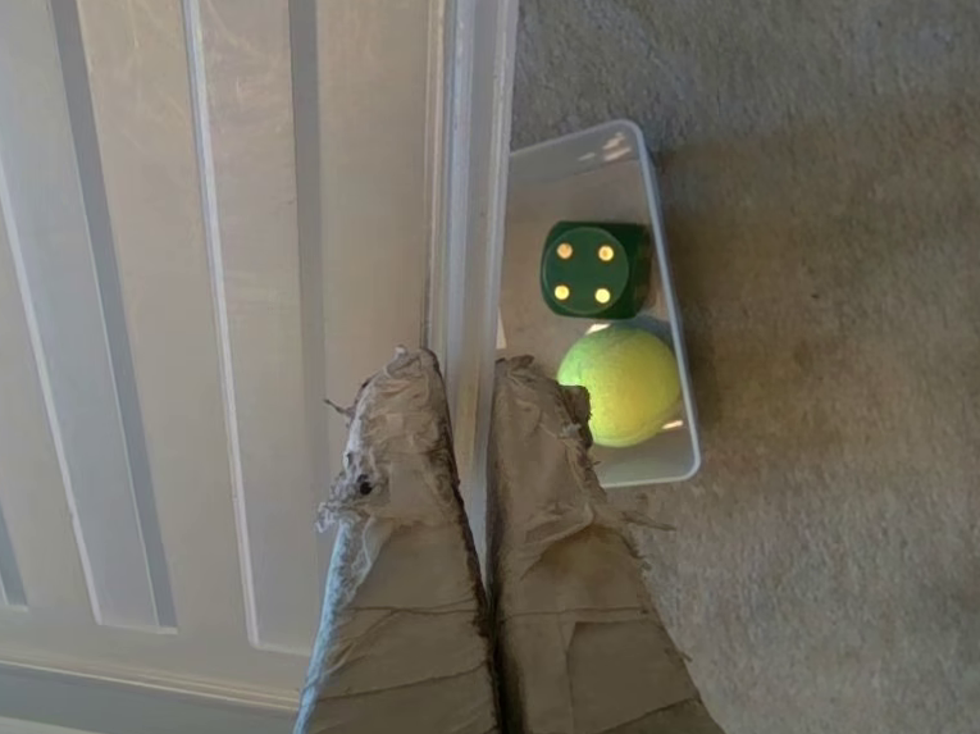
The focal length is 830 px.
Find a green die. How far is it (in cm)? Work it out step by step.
Location: (595, 268)
Endpoints: (538, 269), (650, 272)
Size in the image = √((650 - 538)² + (272 - 269)²) = 112 px
Actual size ≈ 5.9 cm
Depth = focal length × actual size / size in the image = 830 × 5.9 / 112 = 43.7 cm
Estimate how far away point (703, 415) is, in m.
0.478
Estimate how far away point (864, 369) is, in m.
0.437
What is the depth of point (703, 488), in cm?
48.4
